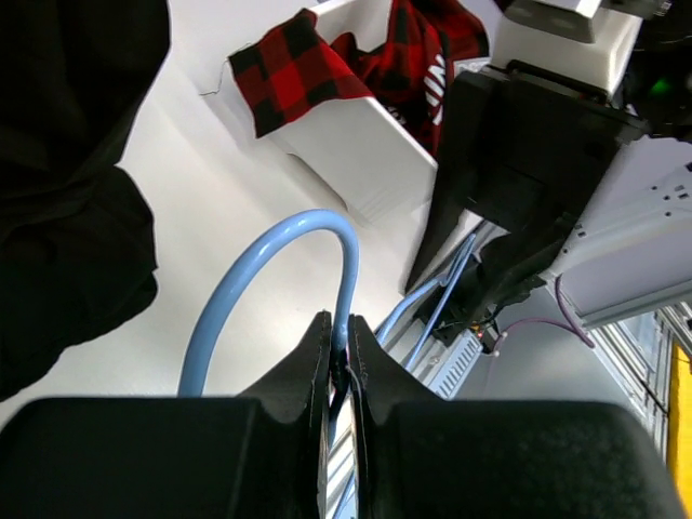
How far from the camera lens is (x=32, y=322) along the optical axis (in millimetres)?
326

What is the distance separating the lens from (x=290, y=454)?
0.151 ft

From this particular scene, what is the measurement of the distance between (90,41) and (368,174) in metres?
0.321

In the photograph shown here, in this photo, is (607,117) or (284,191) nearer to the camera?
(607,117)

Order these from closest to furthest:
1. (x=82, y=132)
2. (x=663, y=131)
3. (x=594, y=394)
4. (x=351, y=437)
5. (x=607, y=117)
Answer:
(x=351, y=437) < (x=607, y=117) < (x=663, y=131) < (x=82, y=132) < (x=594, y=394)

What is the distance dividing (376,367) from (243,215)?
0.443 meters

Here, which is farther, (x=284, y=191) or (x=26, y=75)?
(x=284, y=191)

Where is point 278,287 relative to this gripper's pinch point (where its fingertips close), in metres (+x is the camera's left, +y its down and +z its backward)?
(0.079, 0.008, -0.342)

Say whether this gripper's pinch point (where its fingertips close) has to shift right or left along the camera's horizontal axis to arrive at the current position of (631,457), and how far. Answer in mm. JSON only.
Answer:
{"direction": "right", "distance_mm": 23}

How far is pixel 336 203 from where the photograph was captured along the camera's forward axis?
60.7 cm

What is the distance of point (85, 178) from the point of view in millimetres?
351

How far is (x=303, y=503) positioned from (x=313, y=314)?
0.445m

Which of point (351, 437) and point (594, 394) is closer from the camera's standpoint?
point (351, 437)

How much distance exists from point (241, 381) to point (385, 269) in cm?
27.1

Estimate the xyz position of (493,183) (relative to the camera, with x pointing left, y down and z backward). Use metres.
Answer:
(-0.075, -0.041, -0.215)

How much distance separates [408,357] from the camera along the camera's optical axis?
0.559 metres

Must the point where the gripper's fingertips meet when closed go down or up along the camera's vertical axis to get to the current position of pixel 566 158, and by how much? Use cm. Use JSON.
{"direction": "up", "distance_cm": 6.7}

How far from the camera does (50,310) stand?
0.335m

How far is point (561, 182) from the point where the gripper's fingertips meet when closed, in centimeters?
12.6

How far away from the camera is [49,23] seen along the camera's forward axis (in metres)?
0.257

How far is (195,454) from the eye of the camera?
31mm

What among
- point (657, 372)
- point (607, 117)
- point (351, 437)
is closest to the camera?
point (351, 437)

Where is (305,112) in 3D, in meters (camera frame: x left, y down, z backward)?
(0.048, -0.171, -0.477)

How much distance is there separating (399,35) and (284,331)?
38.9 centimetres

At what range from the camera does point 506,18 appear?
189 mm

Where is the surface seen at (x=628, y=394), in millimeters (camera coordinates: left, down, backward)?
(-578, 268, -856)

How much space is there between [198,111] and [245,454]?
573 millimetres
